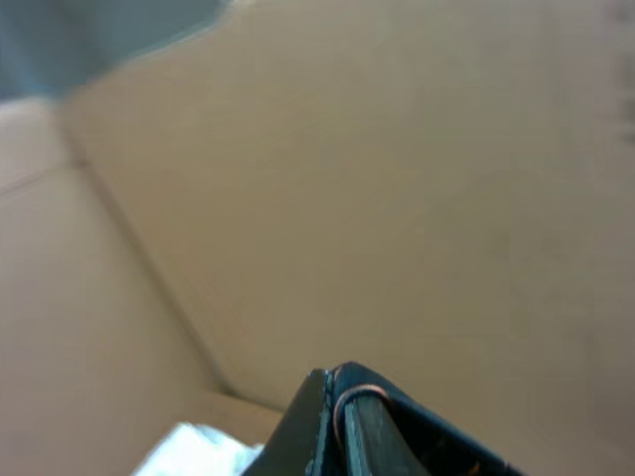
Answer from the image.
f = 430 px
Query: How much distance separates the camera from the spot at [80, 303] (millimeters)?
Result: The depth is 925mm.
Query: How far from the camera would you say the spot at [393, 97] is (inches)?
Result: 17.3in, roughly.
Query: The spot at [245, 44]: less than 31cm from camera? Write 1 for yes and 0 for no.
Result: 0
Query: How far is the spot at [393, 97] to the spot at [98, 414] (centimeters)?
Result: That's roughly 92.1cm.
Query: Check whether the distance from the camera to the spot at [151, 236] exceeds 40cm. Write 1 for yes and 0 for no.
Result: 1
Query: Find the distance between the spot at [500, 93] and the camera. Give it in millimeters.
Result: About 382mm.
